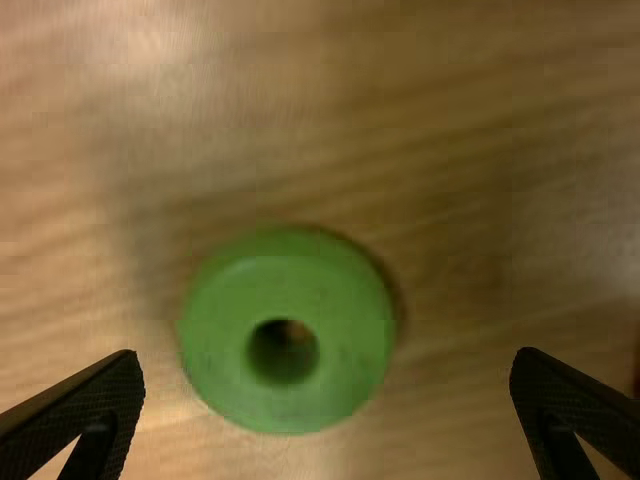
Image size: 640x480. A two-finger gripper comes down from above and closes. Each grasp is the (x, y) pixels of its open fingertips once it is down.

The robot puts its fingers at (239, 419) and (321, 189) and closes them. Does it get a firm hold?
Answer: Yes

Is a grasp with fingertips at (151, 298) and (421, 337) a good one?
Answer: Yes

